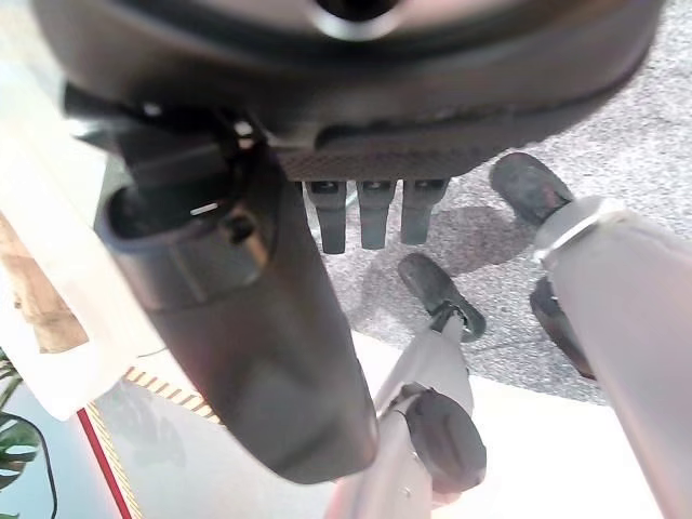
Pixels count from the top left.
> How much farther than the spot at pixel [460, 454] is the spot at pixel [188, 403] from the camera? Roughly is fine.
The gap is 33 in.
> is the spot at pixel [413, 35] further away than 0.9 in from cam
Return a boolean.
true
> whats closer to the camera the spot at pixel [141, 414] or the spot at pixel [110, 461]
The spot at pixel [141, 414] is nearer the lens.
